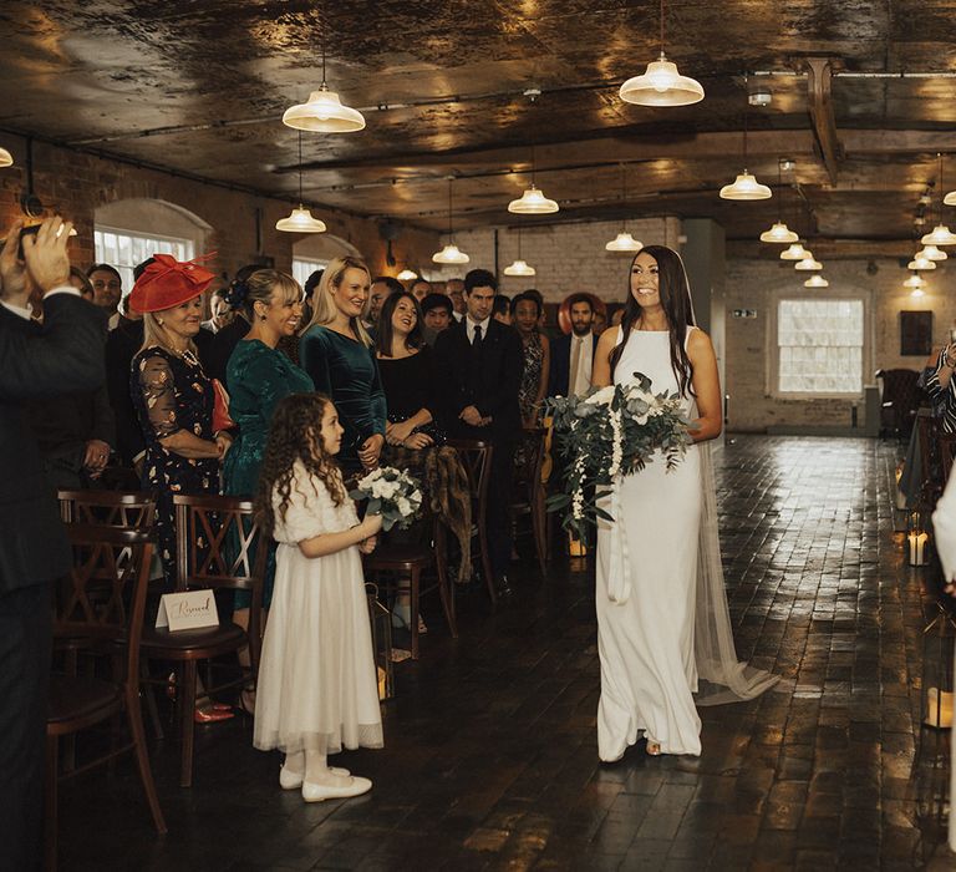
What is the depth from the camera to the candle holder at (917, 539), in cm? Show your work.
Edges: (920, 514), (915, 567)
Actual size parallel to the image plane ≈ 35.5 cm
Apparent size = √((920 - 915)² + (567 - 514)²) = 53 px
Focal length ≈ 1220 px
Distance from the camera = focal length × actual size / apparent size = 1220 × 35.5 / 53 = 817.2 cm
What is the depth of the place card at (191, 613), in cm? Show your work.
Edges: (156, 617), (218, 611)
Actual size parallel to the image plane ≈ 21.3 cm
Apparent size = √((218 - 156)² + (617 - 611)²) = 62 px
Distance from the camera = focal length × actual size / apparent size = 1220 × 21.3 / 62 = 419.1 cm
